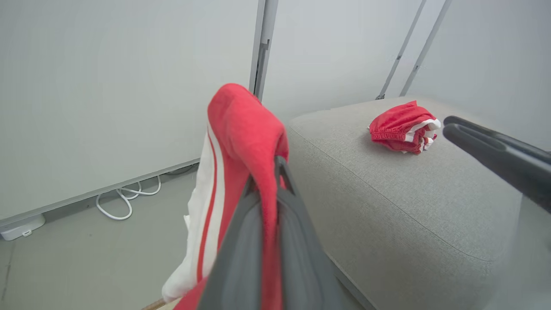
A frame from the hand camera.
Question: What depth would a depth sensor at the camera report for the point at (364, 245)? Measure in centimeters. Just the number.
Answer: 42.0

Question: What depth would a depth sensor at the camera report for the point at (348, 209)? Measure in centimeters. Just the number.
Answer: 44.0

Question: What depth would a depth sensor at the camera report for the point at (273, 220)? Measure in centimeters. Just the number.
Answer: 7.2

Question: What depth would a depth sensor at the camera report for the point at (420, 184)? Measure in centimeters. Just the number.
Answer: 40.9

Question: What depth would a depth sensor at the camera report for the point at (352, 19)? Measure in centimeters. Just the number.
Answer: 90.8

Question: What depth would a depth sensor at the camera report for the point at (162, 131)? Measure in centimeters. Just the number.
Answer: 65.0

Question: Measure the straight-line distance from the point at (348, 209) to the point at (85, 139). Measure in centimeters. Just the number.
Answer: 66.4

